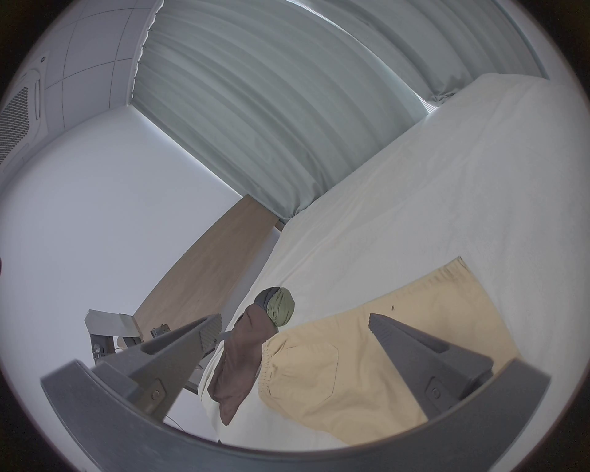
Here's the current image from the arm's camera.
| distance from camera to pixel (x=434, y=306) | 18 cm |
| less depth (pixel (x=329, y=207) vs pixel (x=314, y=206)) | Pixel (x=329, y=207) |
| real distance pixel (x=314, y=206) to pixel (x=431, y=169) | 86 cm |
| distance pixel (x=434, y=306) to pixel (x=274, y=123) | 128 cm |
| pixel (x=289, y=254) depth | 86 cm |
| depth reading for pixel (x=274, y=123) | 99 cm |
